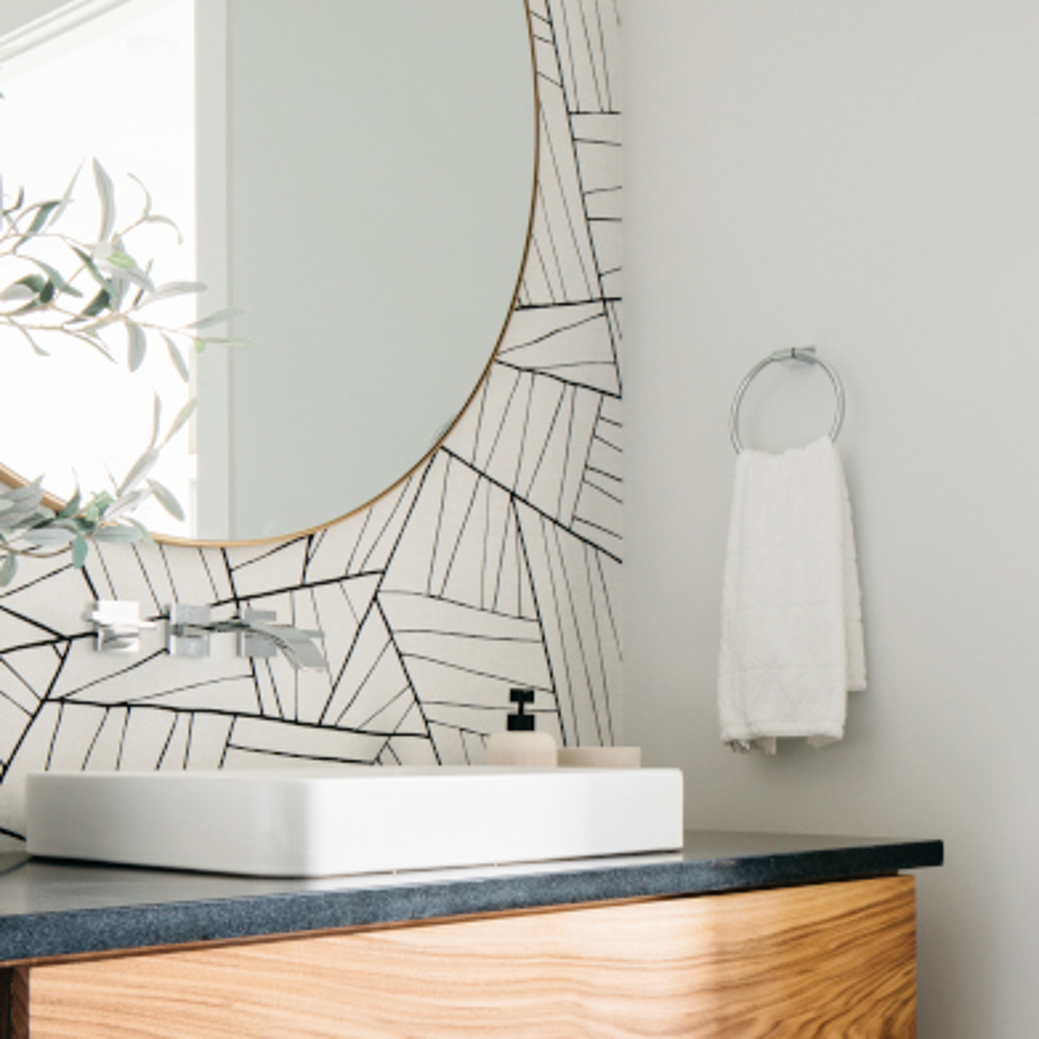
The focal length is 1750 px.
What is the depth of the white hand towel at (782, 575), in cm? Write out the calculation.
Opposite edges: (812, 440), (812, 741)
Physical span ≈ 35.9 cm
Span in the image = 741 - 440 = 301 px
Distance = focal length × physical span / span in the image = 1750 × 35.9 / 301 = 208.7 cm
